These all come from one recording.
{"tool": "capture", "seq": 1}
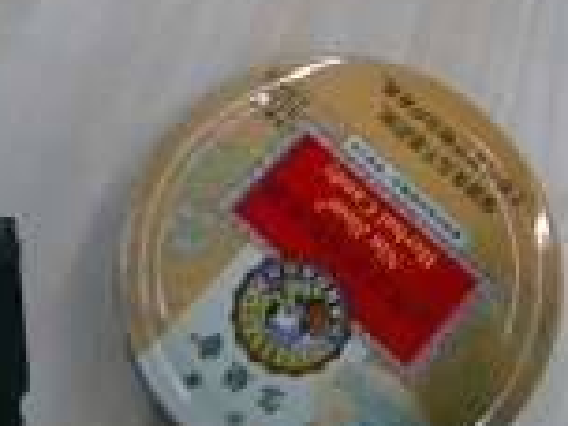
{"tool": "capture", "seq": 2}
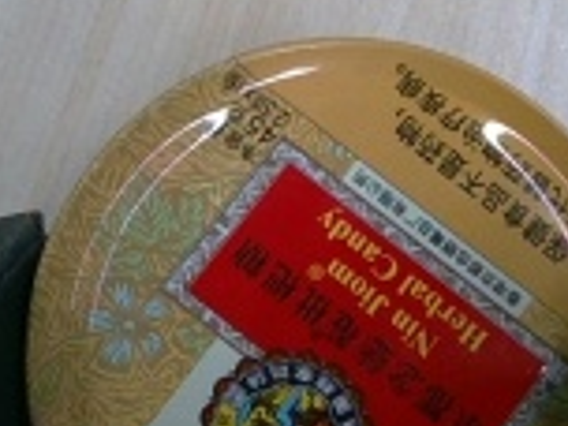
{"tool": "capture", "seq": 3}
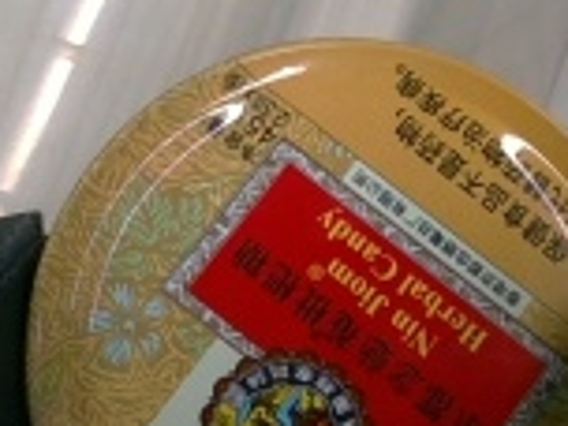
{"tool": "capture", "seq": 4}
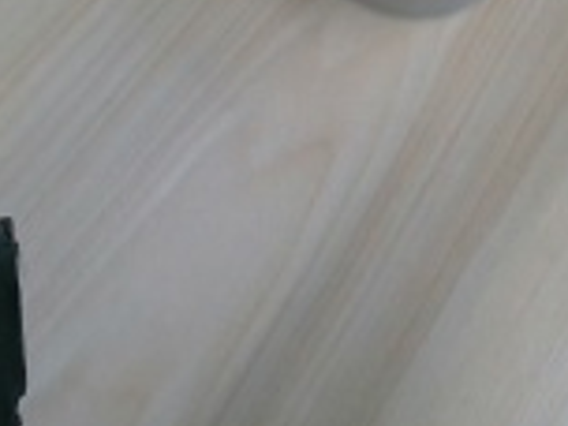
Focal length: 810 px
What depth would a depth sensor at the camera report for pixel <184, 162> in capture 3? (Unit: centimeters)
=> 8.4 centimetres
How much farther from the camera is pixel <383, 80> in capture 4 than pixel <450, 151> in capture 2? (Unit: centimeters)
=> 14.3 centimetres
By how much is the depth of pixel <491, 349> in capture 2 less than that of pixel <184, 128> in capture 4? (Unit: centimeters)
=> 13.7 centimetres
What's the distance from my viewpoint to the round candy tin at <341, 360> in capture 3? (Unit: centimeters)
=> 8.3 centimetres
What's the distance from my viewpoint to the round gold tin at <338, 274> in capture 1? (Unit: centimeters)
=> 12.7 centimetres
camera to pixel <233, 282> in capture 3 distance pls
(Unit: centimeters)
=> 8.3 centimetres
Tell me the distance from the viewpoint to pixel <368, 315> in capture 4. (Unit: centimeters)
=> 20.4 centimetres
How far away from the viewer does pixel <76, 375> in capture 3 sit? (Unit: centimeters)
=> 8.2 centimetres
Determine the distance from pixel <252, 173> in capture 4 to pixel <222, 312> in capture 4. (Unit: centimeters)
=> 3.9 centimetres
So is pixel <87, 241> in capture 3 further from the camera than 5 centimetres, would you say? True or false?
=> True
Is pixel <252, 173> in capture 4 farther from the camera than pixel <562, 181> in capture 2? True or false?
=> True
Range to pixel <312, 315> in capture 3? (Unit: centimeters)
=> 8.3 centimetres
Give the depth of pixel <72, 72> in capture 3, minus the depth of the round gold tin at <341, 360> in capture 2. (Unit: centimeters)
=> 12.3 centimetres
